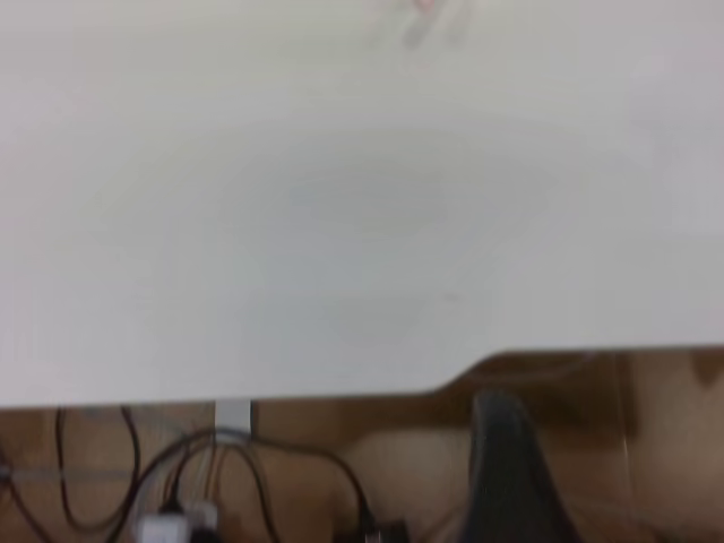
**Estimate how far from the lens the spot at [110, 370] is.**
The distance between the camera and the spot at [110, 370] comes out to 17.6 inches.

**I want to know how far the spot at [681, 89] is from the camera.**
As far as I can tell, the spot at [681, 89] is 19.2 inches from the camera.

**Judging from the image, how far is the spot at [480, 187] from the spot at [681, 89]?**
The actual distance between the spot at [480, 187] and the spot at [681, 89] is close to 6.2 inches.

**Figure out the depth difference between the spot at [201, 284] and the closer spot at [483, 524]**
The depth of the spot at [201, 284] exceeds that of the spot at [483, 524] by 14.9 inches.

**Determine whether the spot at [634, 437] is located at a distance greater than 50 inches from the camera. Reply YES or NO.**
NO

